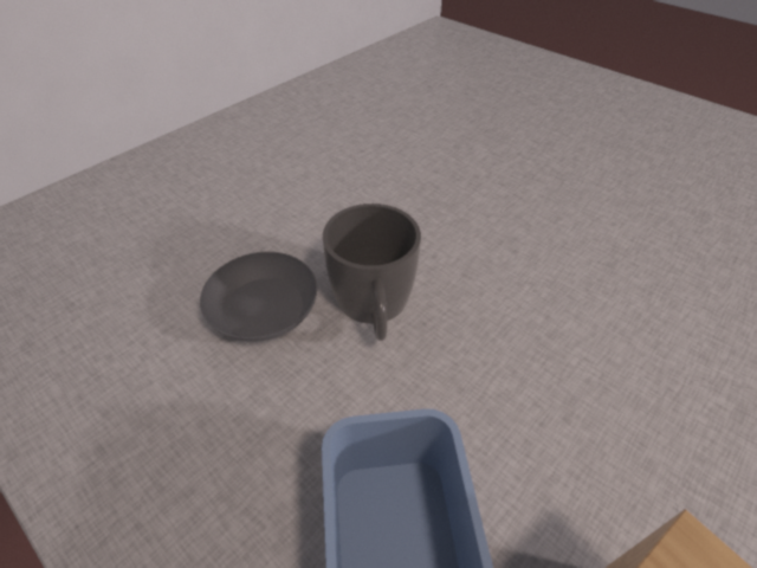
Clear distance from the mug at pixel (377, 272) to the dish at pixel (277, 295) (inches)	0.5 inches
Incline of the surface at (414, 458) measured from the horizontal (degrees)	88°
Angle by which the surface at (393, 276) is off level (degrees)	89°
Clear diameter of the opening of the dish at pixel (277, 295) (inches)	4.5 inches
